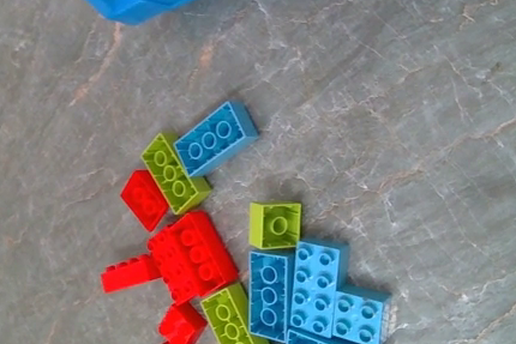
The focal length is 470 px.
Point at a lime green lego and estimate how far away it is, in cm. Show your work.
Pixel: (183, 191)
Opposite edges: (156, 138), (195, 205)
Apparent size = sqrt((195 - 156)^2 + (205 - 138)^2) = 78 px
True size: about 6.8 cm
Distance from the camera = focal length * true size / apparent size = 470 * 6.8 / 78 = 41.0 cm
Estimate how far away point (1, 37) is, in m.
0.572
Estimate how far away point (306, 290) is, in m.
0.328
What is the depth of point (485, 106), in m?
0.269
